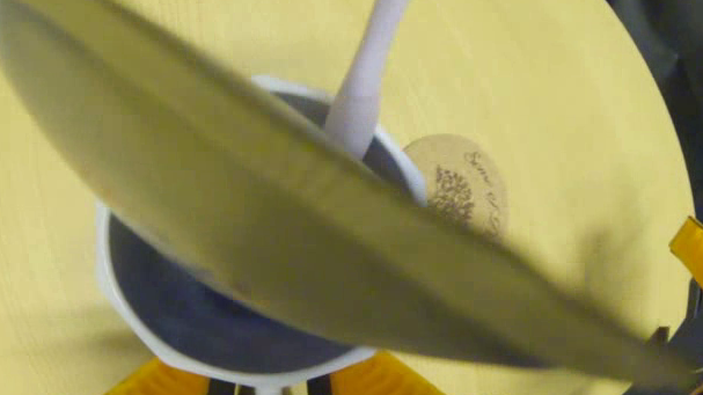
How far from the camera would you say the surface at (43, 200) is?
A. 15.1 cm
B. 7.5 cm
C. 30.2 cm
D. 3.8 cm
A
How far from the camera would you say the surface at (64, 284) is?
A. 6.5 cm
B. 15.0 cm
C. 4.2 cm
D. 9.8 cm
B
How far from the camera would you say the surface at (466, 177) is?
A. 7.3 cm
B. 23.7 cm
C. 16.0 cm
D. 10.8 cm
B
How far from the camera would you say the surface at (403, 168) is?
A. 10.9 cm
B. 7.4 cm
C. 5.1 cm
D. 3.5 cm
A
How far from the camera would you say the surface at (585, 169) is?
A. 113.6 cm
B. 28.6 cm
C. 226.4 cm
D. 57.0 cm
B
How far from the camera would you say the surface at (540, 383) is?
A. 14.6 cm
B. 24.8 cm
B
